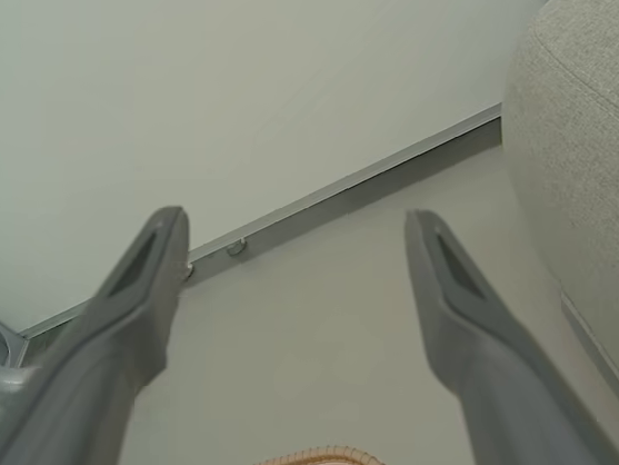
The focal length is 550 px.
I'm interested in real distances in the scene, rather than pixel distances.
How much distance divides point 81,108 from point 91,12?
0.413 ft

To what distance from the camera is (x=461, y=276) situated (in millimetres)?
93

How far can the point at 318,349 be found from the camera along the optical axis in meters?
0.710

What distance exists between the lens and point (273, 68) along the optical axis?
65.7 cm

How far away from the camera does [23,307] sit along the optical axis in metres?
0.871

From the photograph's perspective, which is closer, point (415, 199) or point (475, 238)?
point (475, 238)

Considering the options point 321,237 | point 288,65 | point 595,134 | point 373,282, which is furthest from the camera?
point 321,237

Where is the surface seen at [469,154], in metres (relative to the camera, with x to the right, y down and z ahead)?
(0.235, -0.116, 0.810)

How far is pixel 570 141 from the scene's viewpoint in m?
0.327

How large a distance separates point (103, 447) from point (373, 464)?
1.240 ft

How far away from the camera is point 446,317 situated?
3.39 inches

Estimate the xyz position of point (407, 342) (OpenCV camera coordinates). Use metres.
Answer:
(0.113, 0.126, 0.656)

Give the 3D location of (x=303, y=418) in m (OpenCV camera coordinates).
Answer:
(-0.007, 0.214, 0.652)

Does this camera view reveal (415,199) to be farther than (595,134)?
Yes

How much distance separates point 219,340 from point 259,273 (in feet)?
0.399

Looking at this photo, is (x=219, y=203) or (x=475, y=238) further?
(x=219, y=203)

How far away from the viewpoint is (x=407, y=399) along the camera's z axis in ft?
2.000

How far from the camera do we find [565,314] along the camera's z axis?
0.589 metres

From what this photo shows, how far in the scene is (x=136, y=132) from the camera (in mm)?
691

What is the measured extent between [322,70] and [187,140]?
20.0 cm

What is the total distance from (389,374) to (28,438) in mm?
602

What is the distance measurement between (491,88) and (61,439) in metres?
0.733

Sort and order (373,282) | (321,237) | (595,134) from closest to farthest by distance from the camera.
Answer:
(595,134), (373,282), (321,237)
